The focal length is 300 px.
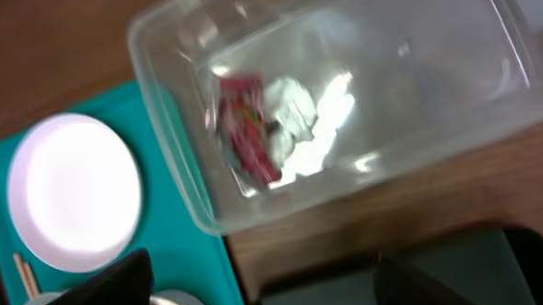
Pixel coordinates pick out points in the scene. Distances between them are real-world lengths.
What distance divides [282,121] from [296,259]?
0.485 feet

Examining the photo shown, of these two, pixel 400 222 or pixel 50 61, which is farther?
pixel 50 61

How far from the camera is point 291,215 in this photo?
32.1 centimetres

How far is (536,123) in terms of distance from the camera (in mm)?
280

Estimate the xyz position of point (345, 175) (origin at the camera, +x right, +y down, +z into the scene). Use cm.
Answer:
(7.5, 2.3, 30.6)

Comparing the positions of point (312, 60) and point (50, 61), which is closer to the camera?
point (312, 60)

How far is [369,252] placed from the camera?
1.003 ft

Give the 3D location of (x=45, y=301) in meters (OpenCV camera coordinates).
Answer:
(-0.258, 0.171, 0.330)

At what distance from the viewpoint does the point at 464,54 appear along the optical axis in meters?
0.286

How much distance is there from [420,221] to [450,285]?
6.5 centimetres

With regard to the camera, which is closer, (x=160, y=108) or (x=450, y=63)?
(x=160, y=108)

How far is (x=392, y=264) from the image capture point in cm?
8.3

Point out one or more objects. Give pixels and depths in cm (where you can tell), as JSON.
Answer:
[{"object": "crumpled white tissue", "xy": [298, 115], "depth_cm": 28.3}, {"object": "clear tub", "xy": [181, 176]}, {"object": "red wrapper", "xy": [245, 129], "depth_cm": 29.4}]

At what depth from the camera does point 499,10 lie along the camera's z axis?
0.279m

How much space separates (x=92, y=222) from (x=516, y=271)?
447 millimetres

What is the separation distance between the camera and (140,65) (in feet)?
0.776

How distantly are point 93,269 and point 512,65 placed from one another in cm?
47.8

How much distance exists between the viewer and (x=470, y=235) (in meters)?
0.287
